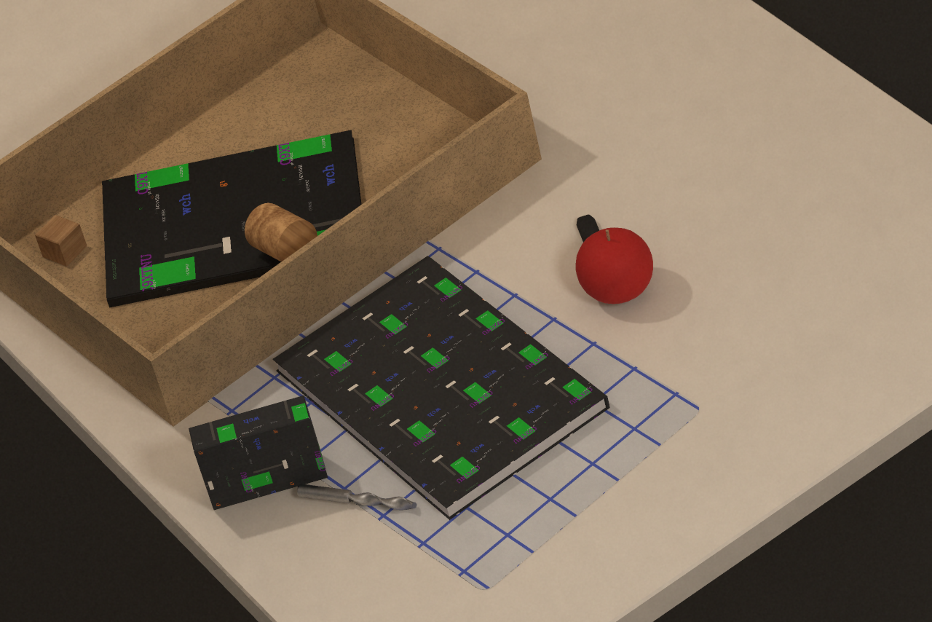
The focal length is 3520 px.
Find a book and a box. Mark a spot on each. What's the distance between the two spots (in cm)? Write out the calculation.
Book: pixel (440, 386), depth ≈ 277.9 cm
Box: pixel (258, 452), depth ≈ 271.5 cm
Difference in the image plane ≈ 14.9 cm
Depth difference = 277.9 − 271.5 = 6.4 cm
Straight-line distance = √(difference in the image plane² + depth difference²) = √(14.9² + 6.4²) = 16.2 cm
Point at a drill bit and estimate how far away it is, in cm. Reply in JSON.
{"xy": [349, 497], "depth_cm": 271.9}
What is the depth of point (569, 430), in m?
2.736
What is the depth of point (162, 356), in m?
2.777
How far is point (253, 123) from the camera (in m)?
3.068
